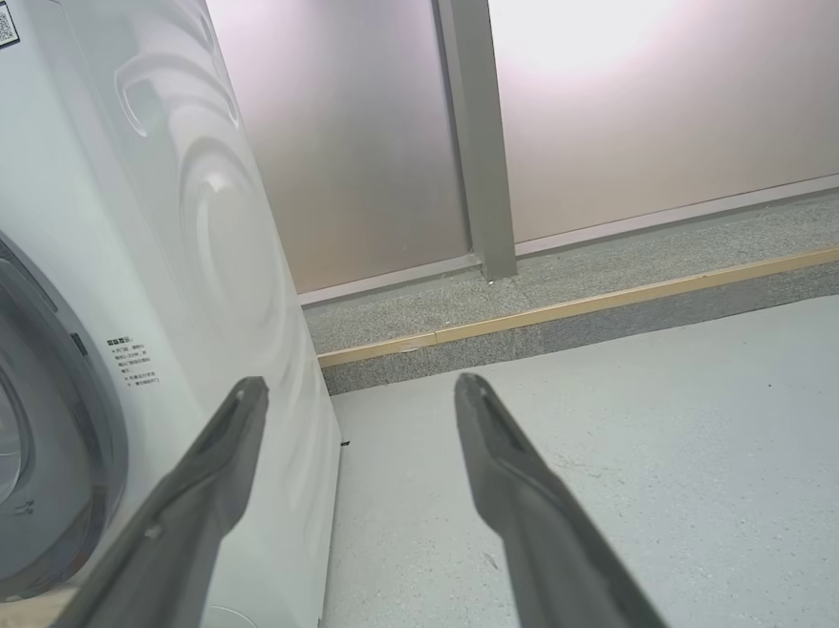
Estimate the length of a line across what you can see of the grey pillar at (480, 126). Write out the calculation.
Actual size ≈ 11.6 cm
Edges: (455, 130), (502, 123)
Size in pixels = √((502 − 455)² + (130 − 123)²) = 48 px
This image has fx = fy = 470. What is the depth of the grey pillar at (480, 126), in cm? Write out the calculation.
Depth = focal length × actual size ÷ size in pixels = 470 × 11.6 ÷ 48 = 113.6 cm
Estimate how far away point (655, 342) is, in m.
1.06
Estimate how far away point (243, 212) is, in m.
0.65
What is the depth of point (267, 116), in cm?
125.4
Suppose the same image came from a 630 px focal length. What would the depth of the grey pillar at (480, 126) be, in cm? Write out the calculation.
Depth = focal length × actual size ÷ size in pixels = 630 × 11.6 ÷ 48 = 152.2 cm
